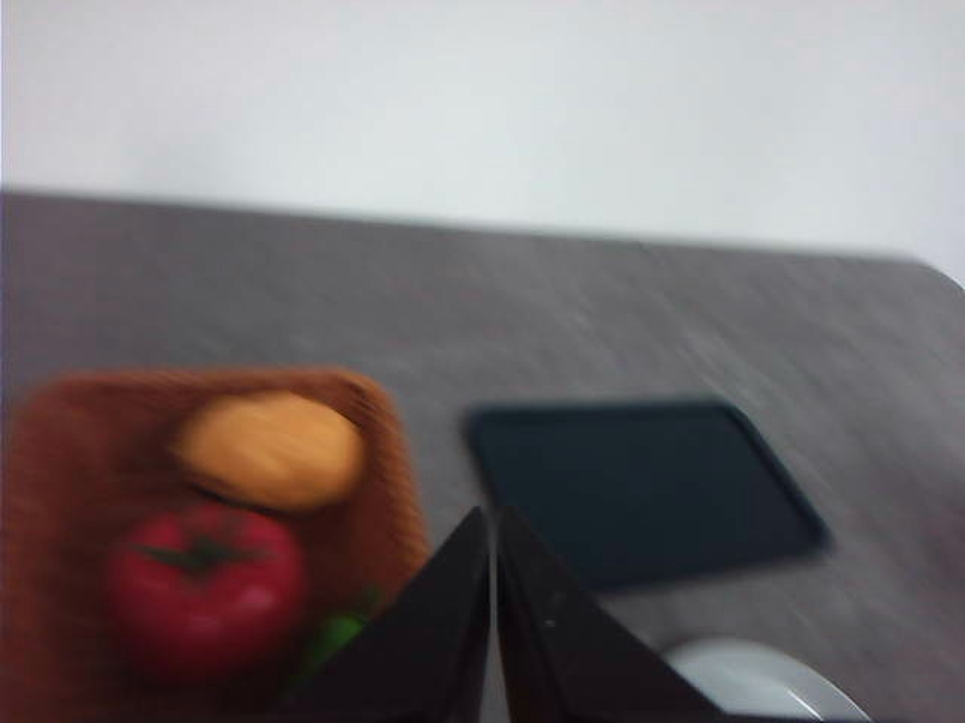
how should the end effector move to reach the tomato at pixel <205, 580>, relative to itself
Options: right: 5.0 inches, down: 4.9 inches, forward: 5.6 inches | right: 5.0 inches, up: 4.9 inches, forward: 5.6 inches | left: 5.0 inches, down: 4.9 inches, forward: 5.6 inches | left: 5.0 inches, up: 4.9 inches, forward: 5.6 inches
left: 5.0 inches, down: 4.9 inches, forward: 5.6 inches
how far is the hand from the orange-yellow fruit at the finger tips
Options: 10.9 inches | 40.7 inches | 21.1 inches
10.9 inches
